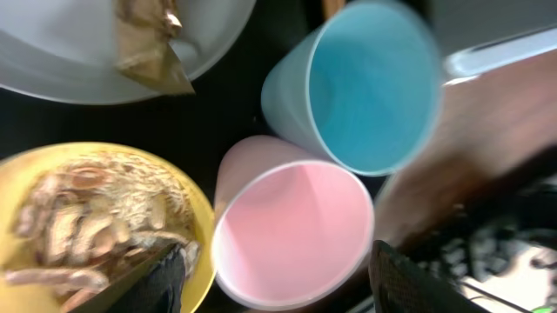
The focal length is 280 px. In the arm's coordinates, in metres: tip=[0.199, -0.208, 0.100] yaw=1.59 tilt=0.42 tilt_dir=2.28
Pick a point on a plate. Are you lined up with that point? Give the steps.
Plate: pixel (57, 31)
Where the gripper would land: (225, 174)
Error right in the image ≈ -0.089 m
Error up in the image ≈ 0.088 m
Image right, in the arm's axes = (cos(yaw), sin(yaw)) = (cos(1.59), sin(1.59)) = (-0.019, 1.000)
Image up, in the arm's axes = (-sin(yaw), cos(yaw)) = (-1.000, -0.019)
Move = error right × image right + error up × image up = -0.089 × (-0.019, 1.000) + 0.088 × (-1.000, -0.019) = (-0.086, -0.091) m
Goal = tip + move = (0.199, -0.208) + (-0.086, -0.091) = (0.113, -0.299) m
Length of the move = √((-0.086)² + (-0.091)²) = 0.125 m
Lined up (within 0.02 m)? 0.125 ≥ 0.02, so no
